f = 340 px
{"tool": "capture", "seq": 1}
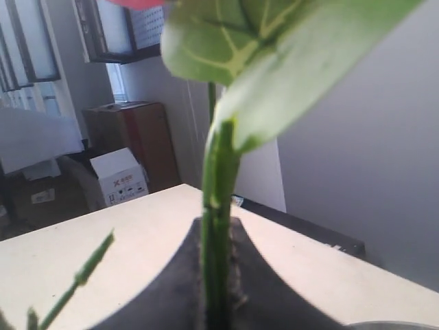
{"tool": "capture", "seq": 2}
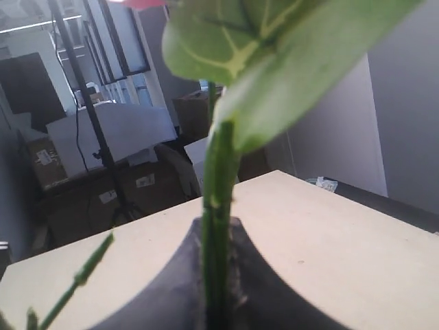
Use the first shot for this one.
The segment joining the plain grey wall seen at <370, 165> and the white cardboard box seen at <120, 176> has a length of 119.2 centimeters.
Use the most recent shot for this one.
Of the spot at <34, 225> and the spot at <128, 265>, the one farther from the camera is the spot at <34, 225>.
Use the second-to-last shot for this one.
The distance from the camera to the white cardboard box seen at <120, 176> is 166.5 centimeters.
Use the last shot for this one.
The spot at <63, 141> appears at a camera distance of 175.5 centimeters.
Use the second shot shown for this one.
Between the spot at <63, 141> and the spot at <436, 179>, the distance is 162.4 centimeters.
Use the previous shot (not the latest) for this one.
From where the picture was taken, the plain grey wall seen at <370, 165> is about 84.4 centimeters away.
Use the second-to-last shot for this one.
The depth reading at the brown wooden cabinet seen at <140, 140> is 186.3 centimeters.
